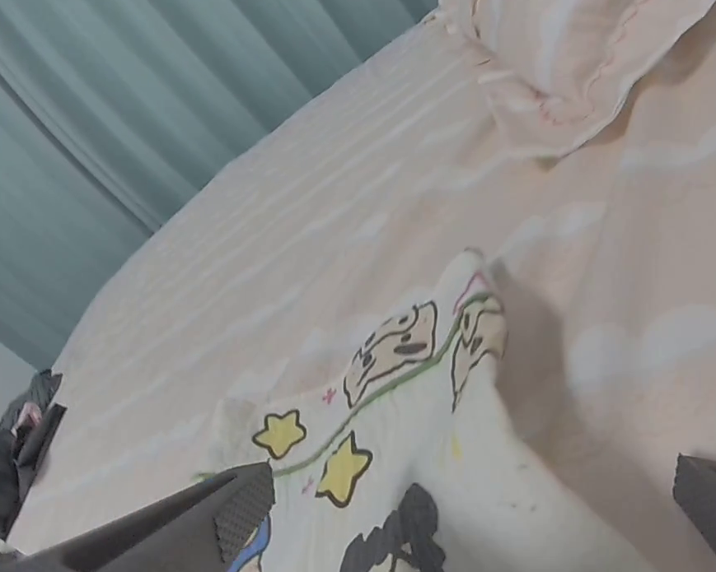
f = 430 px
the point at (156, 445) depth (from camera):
29.0 cm.
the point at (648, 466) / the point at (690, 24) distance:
20.6 cm.
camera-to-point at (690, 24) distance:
14.4 cm.
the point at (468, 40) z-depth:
42.4 cm.
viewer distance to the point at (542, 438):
10.7 cm.
